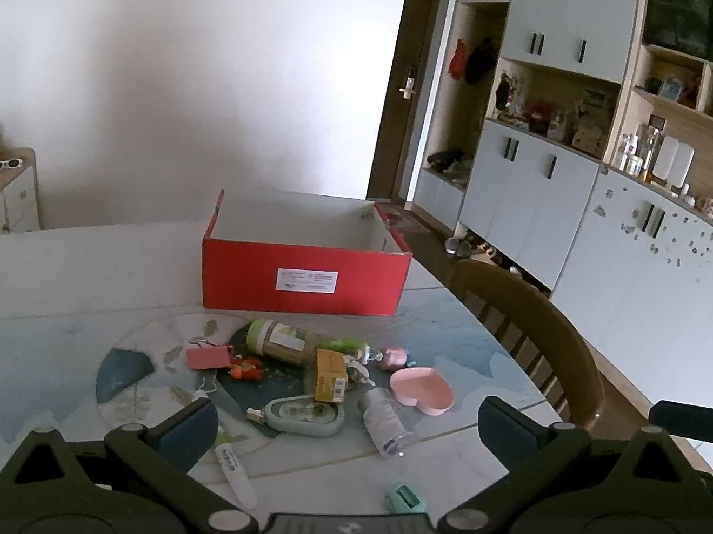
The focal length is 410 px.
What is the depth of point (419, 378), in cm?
46.1
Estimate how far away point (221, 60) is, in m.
1.083
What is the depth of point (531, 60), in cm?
189.4
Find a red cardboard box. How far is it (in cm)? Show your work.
Location: (276, 250)
Endpoints: (202, 248), (411, 257)
Size in the image = √((411 − 202)² + (257 − 248)²) = 209 px
True size ≈ 26.8 cm
Depth = focal length × true size / size in the image = 410 × 26.8 / 209 = 52.6 cm
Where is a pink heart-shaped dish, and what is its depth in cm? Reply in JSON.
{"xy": [420, 387], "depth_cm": 44.8}
